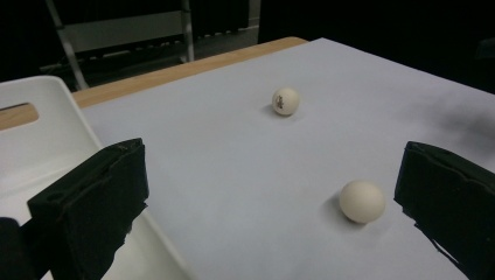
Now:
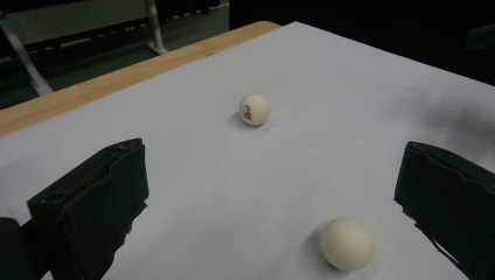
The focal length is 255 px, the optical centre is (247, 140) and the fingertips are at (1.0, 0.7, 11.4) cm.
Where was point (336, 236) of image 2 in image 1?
[351, 192]
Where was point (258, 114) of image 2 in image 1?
[289, 105]
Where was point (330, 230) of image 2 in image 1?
[347, 189]
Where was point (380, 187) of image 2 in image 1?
[390, 171]
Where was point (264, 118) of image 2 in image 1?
[293, 109]
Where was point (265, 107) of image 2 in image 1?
[295, 99]
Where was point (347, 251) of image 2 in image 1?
[361, 204]
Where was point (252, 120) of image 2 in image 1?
[283, 110]
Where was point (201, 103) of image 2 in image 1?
[237, 95]
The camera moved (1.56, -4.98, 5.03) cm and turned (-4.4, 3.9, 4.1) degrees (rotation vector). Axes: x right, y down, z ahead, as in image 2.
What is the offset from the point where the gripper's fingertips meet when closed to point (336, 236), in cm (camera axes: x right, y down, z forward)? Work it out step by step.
Same point in image 1: (351, 192)
Lens distortion: small
With the camera's turn undone = (351, 192) rotated by (4.4, -3.9, -4.1) degrees = (333, 164)
Shift in y = 164 − 236 = -72 px
Pixels from centre = 164 − 140 = 24 px
Depth = (focal length × move down − pixels from centre × move ahead) / shift = (255 × (-4.98) − 24 × 5.03) / (-72) = (-1269.9 − 120.72) / (-72) = -1390.62 / (-72) = 19.3 cm
Right of the camera = (x − centre x) × depth / focal length = (336 − 247) × 19.3 / 255 = 6.7 cm
Down from the camera = (y − centre y) × depth / focal length = (236 − 140) × 19.3 / 255 = 7.3 cm
Offset = (right, down, depth) − fingertips = (6.7, 7.3, 19.3) − (1.0, 0.7, 11.4) = (5.7, 6.6, 7.9) cm
Between the fingers? no
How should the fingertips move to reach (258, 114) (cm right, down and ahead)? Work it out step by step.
Same point in image 1: (289, 105)
Lens distortion: small
With the camera's turn undone = (289, 105) rotated by (4.4, -3.9, -4.1) degrees = (268, 83)
Shift in y = 83 − 114 = -31 px
Pixels from centre = 83 − 140 = -57 px
Depth = (focal length × move down − pixels from centre × move ahead) / shift = (255 × (-4.98) − (-57) × 5.03) / (-31) = (-1269.9 − (-286.71)) / (-31) = -983.19 / (-31) = 31.7 cm
Right of the camera = (x − centre x) × depth / focal length = (258 − 247) × 31.7 / 255 = 1.4 cm
Down from the camera = (y − centre y) × depth / focal length = (114 − 140) × 31.7 / 255 = -3.2 cm
Offset = (right, down, depth) − fingertips = (1.4, -3.2, 31.7) − (1.0, 0.7, 11.4) = (0.4, -3.9, 20.3) cm
Between the fingers? no
